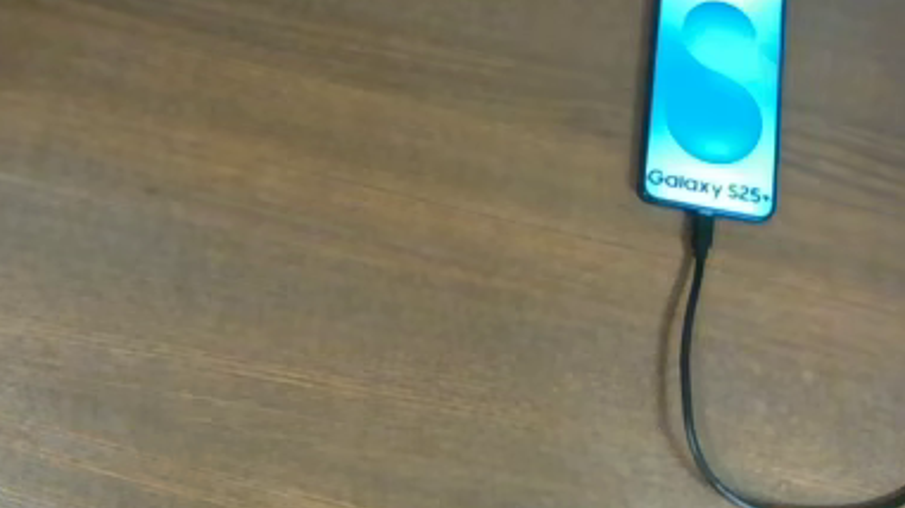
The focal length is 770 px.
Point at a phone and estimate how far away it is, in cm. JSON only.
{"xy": [720, 15], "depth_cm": 43.9}
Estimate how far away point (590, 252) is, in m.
0.409
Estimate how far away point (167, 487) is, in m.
0.365
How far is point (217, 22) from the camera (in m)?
0.418
